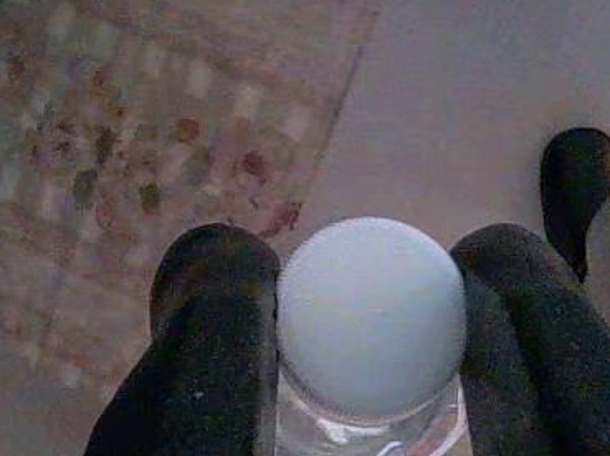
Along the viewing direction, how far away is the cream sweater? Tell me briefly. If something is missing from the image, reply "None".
None
Work out how far the patterned rug @ (131, 81) is from the camera's viewpoint. Tell me briefly. If something is missing from the image, reply "None".
Its depth is about 68.0 centimeters.
At which pixel can you see a white round cap, and how far away, in centimetres? If something is missing from the image, reply "None".
(371, 321), 8.7 centimeters
